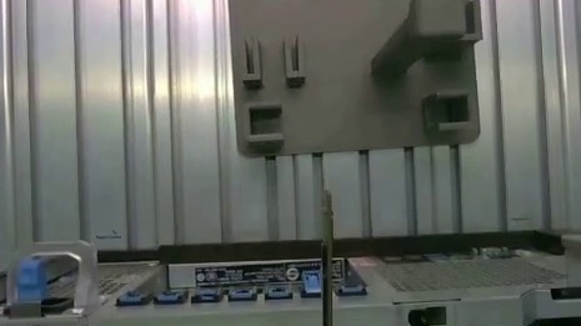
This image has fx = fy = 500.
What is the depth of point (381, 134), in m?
0.421
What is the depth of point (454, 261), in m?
0.366
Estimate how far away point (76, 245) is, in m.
0.282
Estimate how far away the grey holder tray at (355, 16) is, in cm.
40.6
